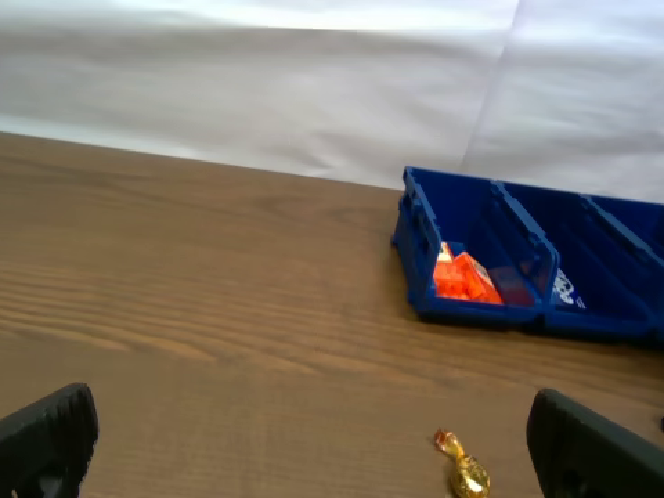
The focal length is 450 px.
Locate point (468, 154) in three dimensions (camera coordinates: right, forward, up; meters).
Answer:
(0.175, 0.590, 0.122)

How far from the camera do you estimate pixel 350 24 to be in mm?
507

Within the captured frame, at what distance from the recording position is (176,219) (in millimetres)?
462

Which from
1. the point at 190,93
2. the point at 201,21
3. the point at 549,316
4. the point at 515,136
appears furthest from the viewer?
the point at 515,136

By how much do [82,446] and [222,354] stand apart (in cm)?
23.0

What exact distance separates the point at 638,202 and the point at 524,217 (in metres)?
0.18

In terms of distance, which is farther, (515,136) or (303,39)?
(515,136)

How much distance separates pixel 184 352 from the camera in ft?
1.03

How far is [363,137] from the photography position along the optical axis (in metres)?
0.57

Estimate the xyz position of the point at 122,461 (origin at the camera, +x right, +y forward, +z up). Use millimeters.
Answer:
(-116, 240, -118)

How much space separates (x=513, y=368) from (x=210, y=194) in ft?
1.19

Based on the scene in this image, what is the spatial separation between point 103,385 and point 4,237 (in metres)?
0.21

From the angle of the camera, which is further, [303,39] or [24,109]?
[24,109]

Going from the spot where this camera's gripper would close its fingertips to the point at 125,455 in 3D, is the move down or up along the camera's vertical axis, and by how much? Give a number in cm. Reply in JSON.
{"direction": "down", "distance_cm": 8.0}

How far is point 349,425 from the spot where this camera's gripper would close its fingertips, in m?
0.21

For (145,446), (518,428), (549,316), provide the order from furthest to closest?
(549,316), (518,428), (145,446)

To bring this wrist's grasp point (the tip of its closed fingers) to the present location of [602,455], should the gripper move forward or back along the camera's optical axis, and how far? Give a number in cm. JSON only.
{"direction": "back", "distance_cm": 2.5}

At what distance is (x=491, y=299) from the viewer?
0.39 meters

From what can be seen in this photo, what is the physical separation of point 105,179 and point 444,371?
0.42m

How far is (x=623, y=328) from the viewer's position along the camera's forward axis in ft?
1.27

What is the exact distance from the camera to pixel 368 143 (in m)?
0.58

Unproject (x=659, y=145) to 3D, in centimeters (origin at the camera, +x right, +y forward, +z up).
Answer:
(41.6, 59.6, 13.2)

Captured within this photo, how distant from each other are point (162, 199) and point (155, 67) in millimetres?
170

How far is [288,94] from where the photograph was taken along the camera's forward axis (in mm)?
546

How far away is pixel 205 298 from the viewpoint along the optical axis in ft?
1.20

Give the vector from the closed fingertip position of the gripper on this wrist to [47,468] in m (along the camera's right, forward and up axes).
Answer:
(-0.050, -0.012, -0.007)

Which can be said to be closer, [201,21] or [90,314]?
[90,314]
